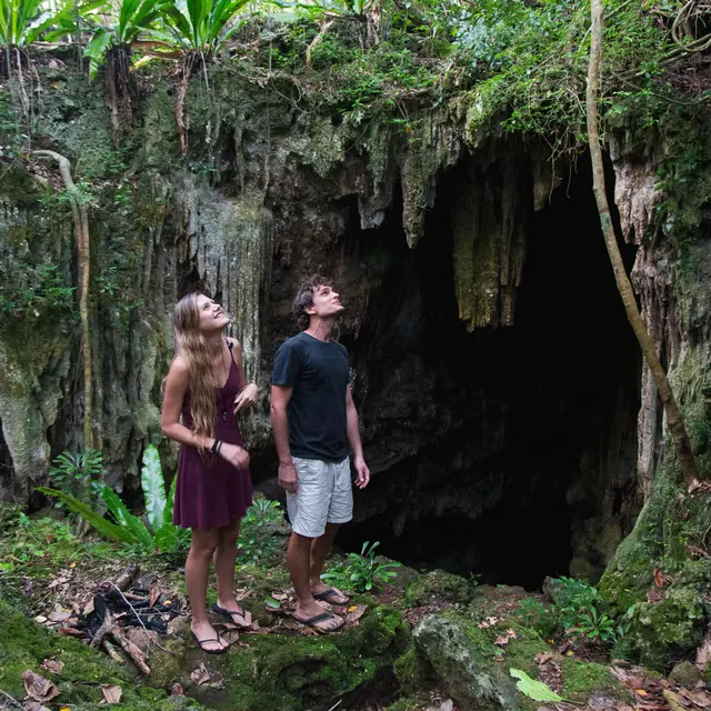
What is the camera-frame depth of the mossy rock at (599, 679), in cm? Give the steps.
Opposite edges: (561, 693), (629, 693)
Physical span across the line of sight ≈ 32.7 cm
Apparent span = 629 − 561 = 68 px
Focal length ≈ 590 px
Depth = focal length × physical span / apparent span = 590 × 32.7 / 68 = 283.7 cm
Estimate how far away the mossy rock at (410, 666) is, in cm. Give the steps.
Opposite edges: (401, 655), (425, 689)
Physical span across the line of sight ≈ 20.8 cm
Apparent span = √((425 − 401)² + (689 − 655)²) = 42 px
Depth = focal length × physical span / apparent span = 590 × 20.8 / 42 = 292.2 cm
